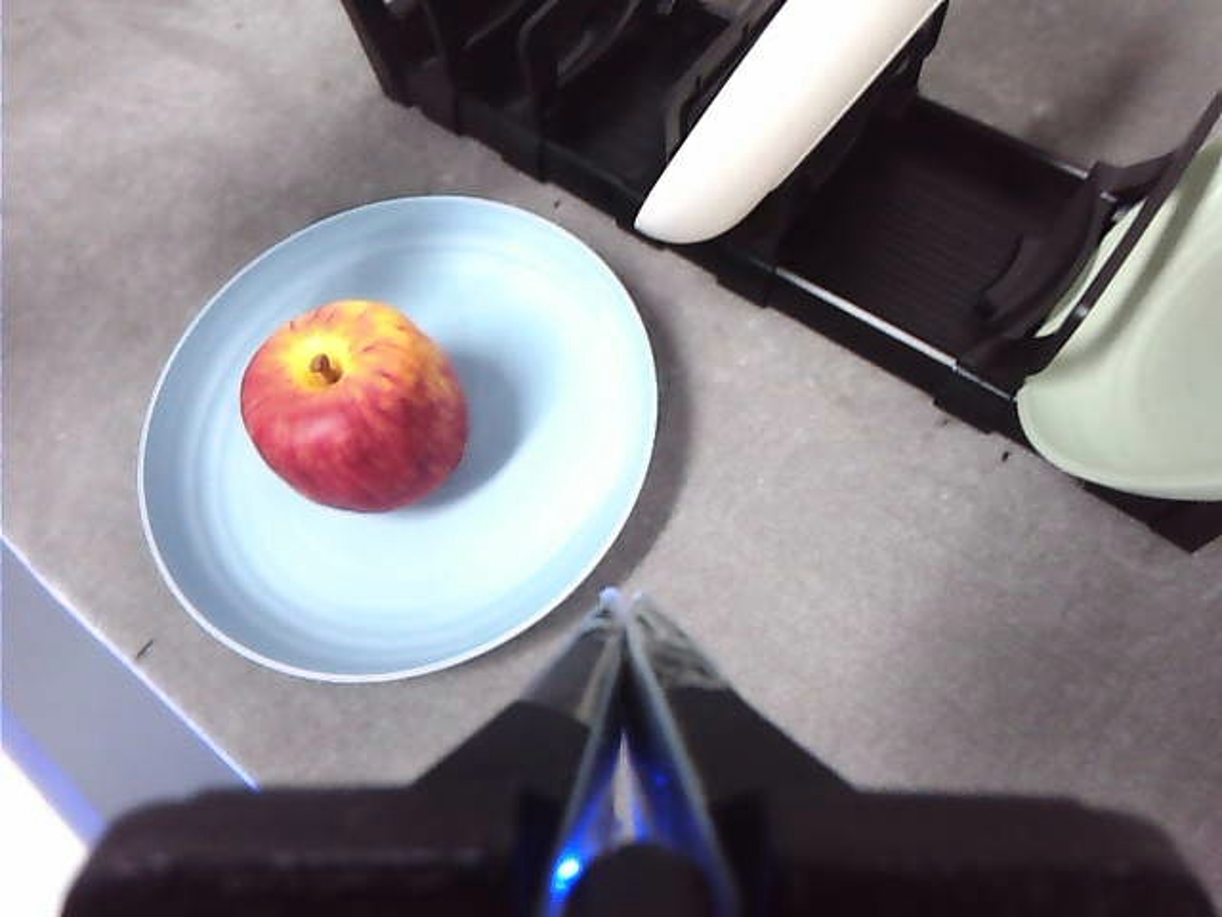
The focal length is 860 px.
<question>From one position equally far from both, which of the apple near 354,402 or the blue plate near 316,591 would only fit entirely in the frame at a wider zoom?</question>
<answer>the blue plate</answer>
<question>Would cropping away the left half of this picture keep the part of the blue plate near 316,591 in view?</question>
<answer>no</answer>
<question>Suppose the apple near 354,402 gets the label 'smaller item' and the blue plate near 316,591 gets 'larger item'. Is that labeling mistaken?</question>
<answer>no</answer>
